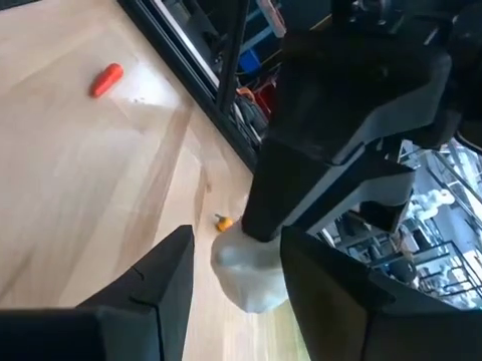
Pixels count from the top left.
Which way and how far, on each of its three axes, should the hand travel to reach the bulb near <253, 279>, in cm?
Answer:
right 0.6 / down 1.5 / back 0.1
